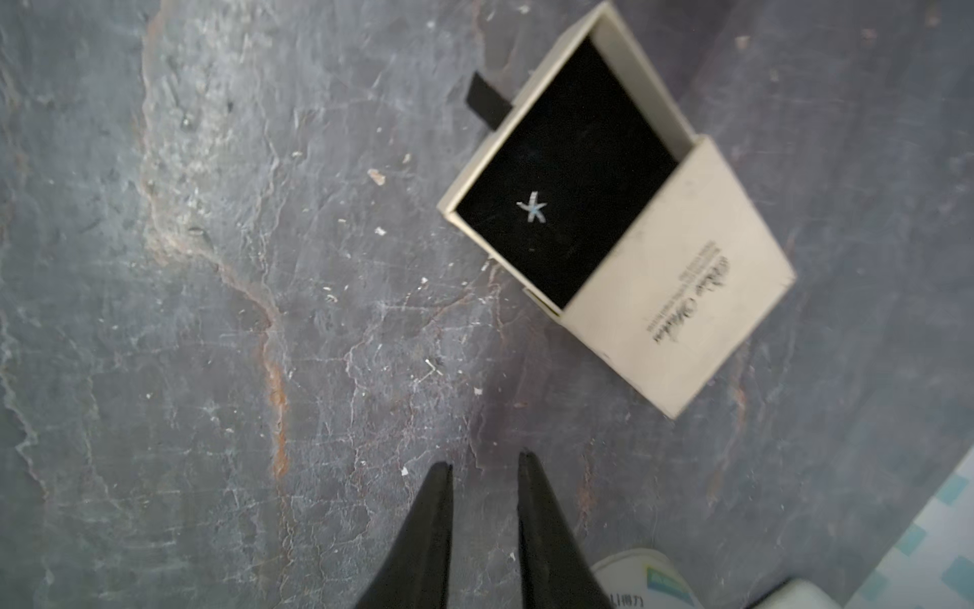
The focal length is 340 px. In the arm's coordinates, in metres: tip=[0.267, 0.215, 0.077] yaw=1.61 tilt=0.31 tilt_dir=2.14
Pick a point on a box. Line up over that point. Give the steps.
Box: pixel (603, 199)
Where the gripper would land: (442, 365)
Offset right in the image ≈ 0.061 m
Offset up in the image ≈ 0.070 m
Image right, in the arm's axes = (cos(yaw), sin(yaw)) = (cos(1.61), sin(1.61)) = (-0.039, 0.999)
Image up, in the arm's axes = (-sin(yaw), cos(yaw)) = (-0.999, -0.039)
Move = offset right × image right + offset up × image up = 0.061 × (-0.039, 0.999) + 0.070 × (-0.999, -0.039) = (-0.072, 0.058) m
New position = tip + move = (0.267, 0.215) + (-0.072, 0.058) = (0.195, 0.273) m
Length of the move = √((-0.072)² + 0.058²) = 0.092 m
Already lined up (within 0.02 m)? 0.092 ≥ 0.02, so no
